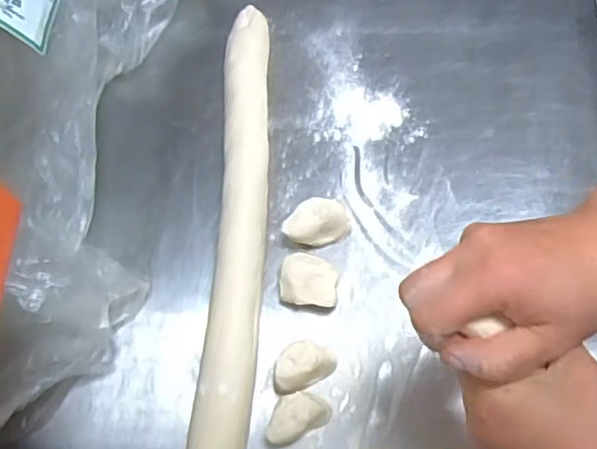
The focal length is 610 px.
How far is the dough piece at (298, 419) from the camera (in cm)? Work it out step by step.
Endpoints: (265, 440), (328, 402)
True size ≈ 6.2 cm
Size in the image = √((328 - 265)² + (440 - 402)²) = 74 px
Depth = focal length · true size / size in the image = 610 · 6.2 / 74 = 51.1 cm
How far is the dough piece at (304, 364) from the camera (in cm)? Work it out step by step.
Endpoints: (273, 368), (335, 367)
True size ≈ 5.4 cm
Size in the image = √((335 - 273)² + (368 - 367)²) = 62 px
Depth = focal length · true size / size in the image = 610 · 5.4 / 62 = 53.1 cm
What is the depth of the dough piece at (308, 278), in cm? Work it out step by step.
Endpoints: (308, 253), (308, 309)
True size ≈ 5.2 cm
Size in the image = 309 - 253 = 56 px
Depth = focal length · true size / size in the image = 610 · 5.2 / 56 = 56.6 cm
